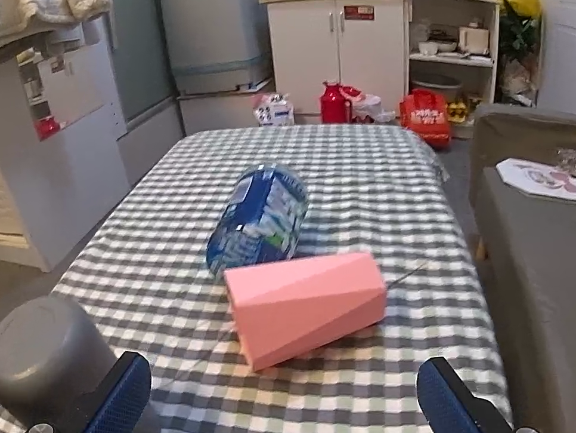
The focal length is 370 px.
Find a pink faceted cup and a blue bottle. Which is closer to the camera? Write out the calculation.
Pink faceted cup: at (307, 309), depth ≈ 21.3 cm
Blue bottle: at (262, 220), depth ≈ 26.0 cm
Depths: 21.3 < 26.0
Answer: pink faceted cup
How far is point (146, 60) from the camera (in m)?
1.657
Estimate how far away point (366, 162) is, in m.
0.462
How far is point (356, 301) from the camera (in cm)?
22.3
